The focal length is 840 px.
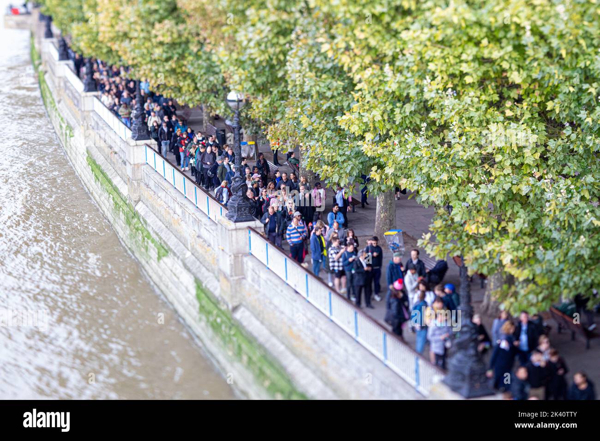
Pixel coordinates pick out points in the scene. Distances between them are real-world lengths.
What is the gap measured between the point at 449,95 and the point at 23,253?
46.9 ft

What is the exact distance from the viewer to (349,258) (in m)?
16.3

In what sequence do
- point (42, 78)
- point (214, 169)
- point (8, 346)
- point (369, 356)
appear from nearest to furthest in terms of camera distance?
point (369, 356), point (8, 346), point (214, 169), point (42, 78)

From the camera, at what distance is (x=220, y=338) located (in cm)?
1747

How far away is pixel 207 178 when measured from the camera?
24.4 meters

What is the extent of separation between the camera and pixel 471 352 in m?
11.7

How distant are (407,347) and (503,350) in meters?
1.51

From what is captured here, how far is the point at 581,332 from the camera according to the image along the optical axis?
48.4 feet

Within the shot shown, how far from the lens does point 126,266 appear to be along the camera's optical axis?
76.9 feet

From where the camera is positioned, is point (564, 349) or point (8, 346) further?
point (8, 346)

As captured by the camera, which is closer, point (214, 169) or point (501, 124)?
point (501, 124)

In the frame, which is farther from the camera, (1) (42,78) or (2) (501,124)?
(1) (42,78)

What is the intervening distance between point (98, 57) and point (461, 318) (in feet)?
98.6

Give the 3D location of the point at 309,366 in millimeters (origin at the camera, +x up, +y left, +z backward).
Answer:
(-2521, -164, -14594)

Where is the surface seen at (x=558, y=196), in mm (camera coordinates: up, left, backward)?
(404, -4400, -14336)

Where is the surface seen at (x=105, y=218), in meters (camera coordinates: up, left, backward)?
(0.07, 6.46, -27.97)

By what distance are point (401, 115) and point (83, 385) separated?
329 inches

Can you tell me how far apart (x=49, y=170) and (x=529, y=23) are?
963 inches

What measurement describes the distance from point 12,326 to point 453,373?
1200 cm

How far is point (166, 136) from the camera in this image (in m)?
29.2

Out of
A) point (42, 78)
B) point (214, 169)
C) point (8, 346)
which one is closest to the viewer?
point (8, 346)

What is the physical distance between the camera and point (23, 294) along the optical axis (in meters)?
21.5

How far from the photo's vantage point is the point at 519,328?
13.4 meters
